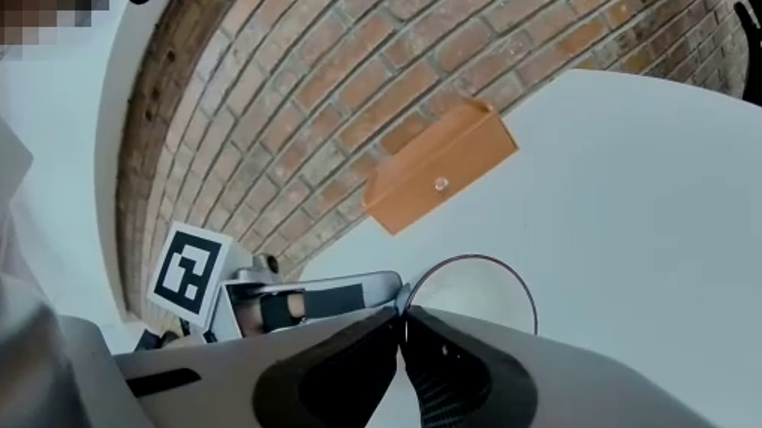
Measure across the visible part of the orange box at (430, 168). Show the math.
Actual span ≈ 23.5 cm
Edge pixels: (370, 213), (500, 118)
Apparent span = √((500 − 370)² + (213 − 118)²) = 161 px
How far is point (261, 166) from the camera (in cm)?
47.4
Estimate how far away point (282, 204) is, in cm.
52.2
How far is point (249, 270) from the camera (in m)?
0.144
